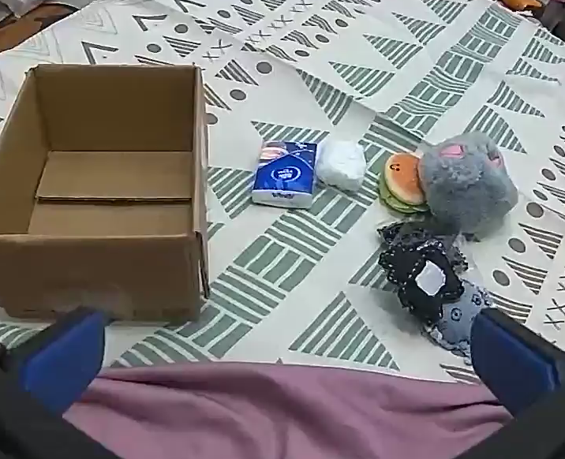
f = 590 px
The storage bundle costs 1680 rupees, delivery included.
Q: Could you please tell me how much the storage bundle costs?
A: 1680 rupees
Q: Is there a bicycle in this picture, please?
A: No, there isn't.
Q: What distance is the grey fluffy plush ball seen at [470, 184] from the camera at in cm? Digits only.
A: 46.6
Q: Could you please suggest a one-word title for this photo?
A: Tidying
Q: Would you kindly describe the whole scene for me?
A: An open, empty cardboard box sits on the left of a white cloth printed with green and brown geometric shapes. To its right are a blue and white packet, a white soft wad, a fluffy grey plush item and some small fabric pieces. A mauve cloth lies along the bottom, between two dark gripper fingers with blue pads.
